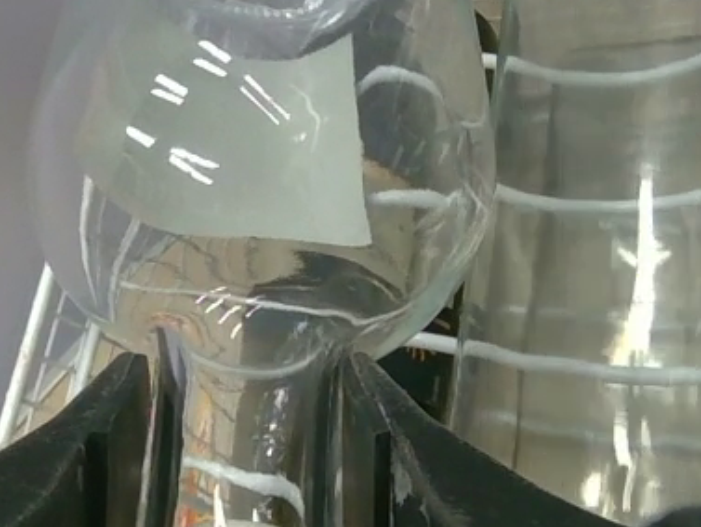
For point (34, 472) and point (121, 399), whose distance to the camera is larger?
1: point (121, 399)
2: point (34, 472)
1
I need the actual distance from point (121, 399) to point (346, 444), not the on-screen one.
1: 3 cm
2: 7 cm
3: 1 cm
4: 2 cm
1
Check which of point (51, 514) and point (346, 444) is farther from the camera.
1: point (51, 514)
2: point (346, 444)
2
